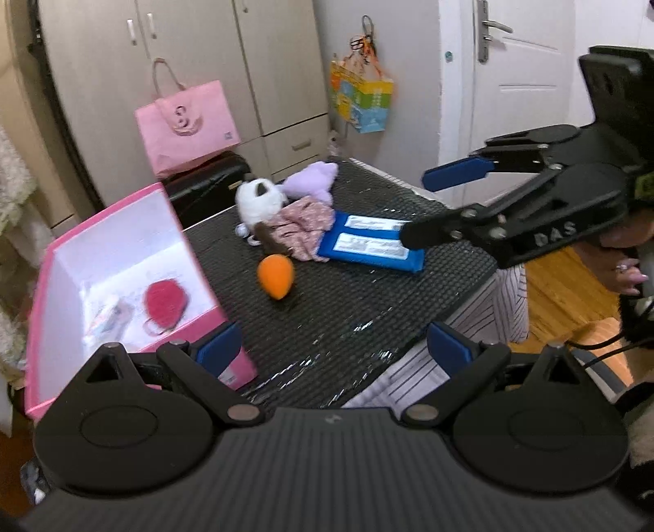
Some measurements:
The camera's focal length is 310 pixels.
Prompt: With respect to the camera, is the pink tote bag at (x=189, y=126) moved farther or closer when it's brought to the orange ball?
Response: closer

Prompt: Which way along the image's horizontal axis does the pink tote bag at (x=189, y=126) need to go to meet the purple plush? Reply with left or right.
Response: right

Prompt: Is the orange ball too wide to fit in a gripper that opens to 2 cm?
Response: Yes

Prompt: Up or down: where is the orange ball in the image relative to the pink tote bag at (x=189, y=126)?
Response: down

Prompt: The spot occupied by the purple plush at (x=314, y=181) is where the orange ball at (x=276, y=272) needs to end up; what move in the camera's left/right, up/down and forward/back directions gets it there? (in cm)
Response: 3.5 to the right / 13.2 up / 13.1 forward

